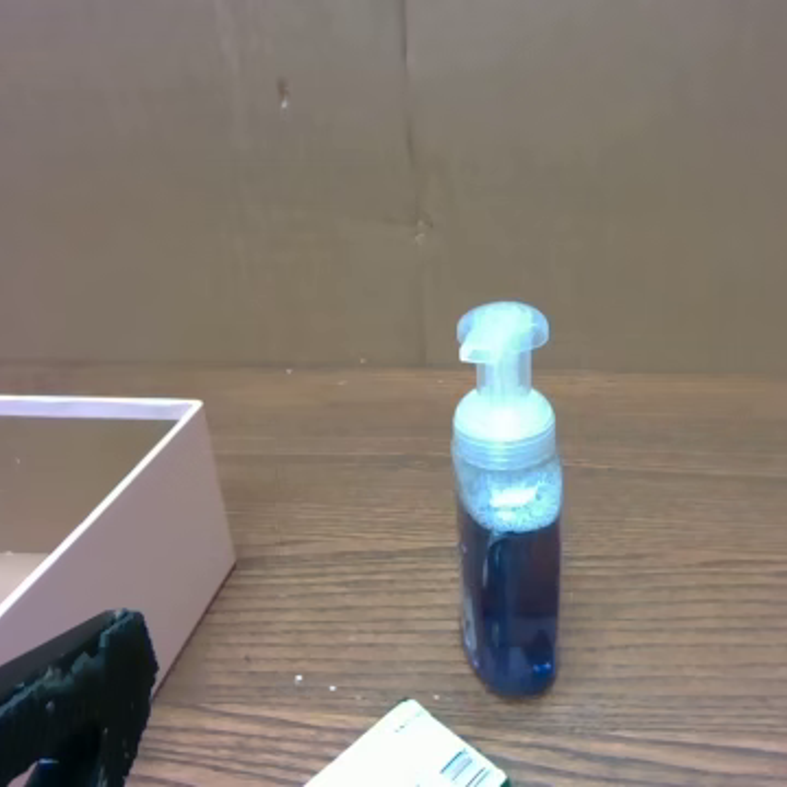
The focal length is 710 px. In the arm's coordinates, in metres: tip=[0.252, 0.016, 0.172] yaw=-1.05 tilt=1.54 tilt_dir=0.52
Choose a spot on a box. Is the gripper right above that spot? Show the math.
Box: pixel (1, 514)
Going straight down, the gripper lands: below the image
Error right in the image ≈ -0.281 m
Error up in the image ≈ 0.260 m
Image right, in the arm's axes = (cos(yaw), sin(yaw)) = (cos(-1.05), sin(-1.05)) = (0.498, -0.867)
Image up, in the arm's axes = (-sin(yaw), cos(yaw)) = (0.867, 0.498)
Move = error right · image right + error up · image up = -0.281 · (0.498, -0.867) + 0.260 · (0.867, 0.498) = (0.085, 0.373) m
Target = tip + move = (0.252, 0.016) + (0.085, 0.373) = (0.337, 0.389) m
Length of the move = √(0.085² + 0.373²) = 0.383 m
Lined up (within 0.02 m)? 0.383 ≥ 0.02, so no
